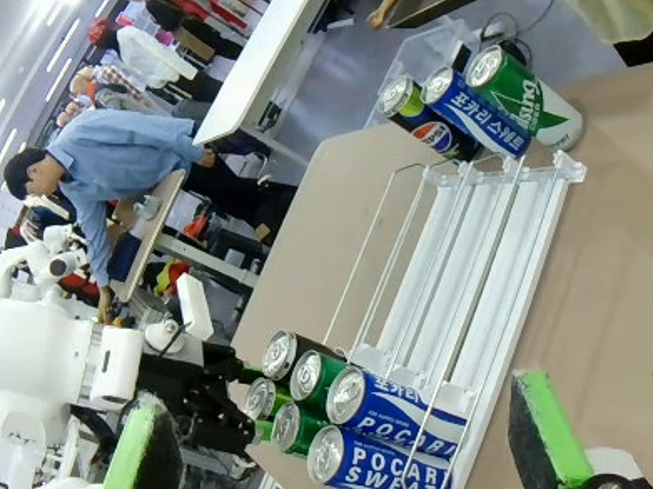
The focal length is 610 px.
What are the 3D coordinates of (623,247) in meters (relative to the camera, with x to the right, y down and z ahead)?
(0.263, 0.004, 0.497)

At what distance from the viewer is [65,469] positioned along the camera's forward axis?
2.179 meters

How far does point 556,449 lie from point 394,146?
860 mm

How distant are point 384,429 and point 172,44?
13.814 ft

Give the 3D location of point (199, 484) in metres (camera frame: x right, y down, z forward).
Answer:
(-0.692, 1.270, 3.029)

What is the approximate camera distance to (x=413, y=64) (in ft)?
9.418

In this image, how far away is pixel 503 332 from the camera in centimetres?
57.4

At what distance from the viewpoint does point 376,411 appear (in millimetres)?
500

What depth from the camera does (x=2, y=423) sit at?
53.7 centimetres

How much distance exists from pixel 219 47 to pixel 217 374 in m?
3.951

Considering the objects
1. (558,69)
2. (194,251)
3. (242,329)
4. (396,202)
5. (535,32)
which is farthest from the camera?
(194,251)

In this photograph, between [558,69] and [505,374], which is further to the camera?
[558,69]

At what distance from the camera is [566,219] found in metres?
0.572

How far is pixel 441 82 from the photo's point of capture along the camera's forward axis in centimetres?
63.9

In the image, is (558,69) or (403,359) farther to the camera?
(558,69)

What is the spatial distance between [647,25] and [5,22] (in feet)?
14.074

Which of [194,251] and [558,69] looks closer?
[558,69]

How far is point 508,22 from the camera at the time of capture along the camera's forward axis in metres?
2.448

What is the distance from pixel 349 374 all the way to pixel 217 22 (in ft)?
13.616

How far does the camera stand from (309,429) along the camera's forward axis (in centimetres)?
56.4

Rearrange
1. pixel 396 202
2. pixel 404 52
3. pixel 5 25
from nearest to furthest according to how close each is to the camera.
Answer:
pixel 396 202 < pixel 404 52 < pixel 5 25

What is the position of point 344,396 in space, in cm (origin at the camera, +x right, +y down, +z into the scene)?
(1.4, 13.0, 51.2)

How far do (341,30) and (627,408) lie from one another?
4.240 meters
